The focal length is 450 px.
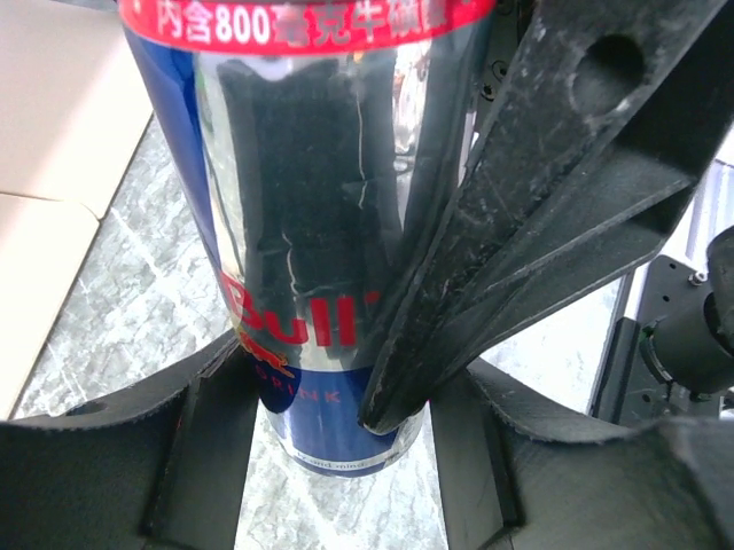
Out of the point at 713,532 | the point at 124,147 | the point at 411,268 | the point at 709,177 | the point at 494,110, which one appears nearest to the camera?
the point at 713,532

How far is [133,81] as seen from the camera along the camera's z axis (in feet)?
1.262

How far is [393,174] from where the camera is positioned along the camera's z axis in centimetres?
6.8

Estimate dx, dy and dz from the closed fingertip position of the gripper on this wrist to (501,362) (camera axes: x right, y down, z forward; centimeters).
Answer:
(10.7, 4.5, 18.5)

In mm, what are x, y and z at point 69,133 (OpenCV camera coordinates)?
(-231, -113, 346)

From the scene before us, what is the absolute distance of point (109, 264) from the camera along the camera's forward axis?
0.323m

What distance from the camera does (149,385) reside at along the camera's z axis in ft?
0.294

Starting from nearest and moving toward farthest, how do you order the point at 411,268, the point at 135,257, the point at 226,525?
the point at 411,268
the point at 226,525
the point at 135,257

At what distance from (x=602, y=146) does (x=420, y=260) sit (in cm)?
3.6

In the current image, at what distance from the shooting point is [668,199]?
0.090 m

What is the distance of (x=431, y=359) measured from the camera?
0.275 feet

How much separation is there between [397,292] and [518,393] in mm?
31

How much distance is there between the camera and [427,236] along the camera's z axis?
0.080 meters

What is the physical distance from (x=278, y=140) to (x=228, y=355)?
0.064m

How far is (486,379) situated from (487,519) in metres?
0.028

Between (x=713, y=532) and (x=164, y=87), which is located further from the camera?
(x=164, y=87)

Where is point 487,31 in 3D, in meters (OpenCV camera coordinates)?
(0.018, -0.036, 0.065)

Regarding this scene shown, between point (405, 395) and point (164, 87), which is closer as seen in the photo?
point (164, 87)

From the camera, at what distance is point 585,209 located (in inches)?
3.27

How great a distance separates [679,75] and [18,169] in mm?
397

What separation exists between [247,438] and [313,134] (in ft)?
0.304

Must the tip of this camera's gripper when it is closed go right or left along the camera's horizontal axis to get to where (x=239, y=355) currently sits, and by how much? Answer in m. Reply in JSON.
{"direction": "left", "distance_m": 0.026}

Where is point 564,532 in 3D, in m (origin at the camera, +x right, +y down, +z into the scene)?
(0.024, 0.031, 0.053)

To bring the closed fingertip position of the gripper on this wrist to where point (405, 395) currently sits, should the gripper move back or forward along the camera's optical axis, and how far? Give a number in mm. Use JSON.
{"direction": "back", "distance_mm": 61}

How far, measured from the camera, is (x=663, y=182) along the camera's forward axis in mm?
82

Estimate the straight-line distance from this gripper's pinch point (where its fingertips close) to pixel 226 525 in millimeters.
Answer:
66

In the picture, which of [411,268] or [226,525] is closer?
[411,268]
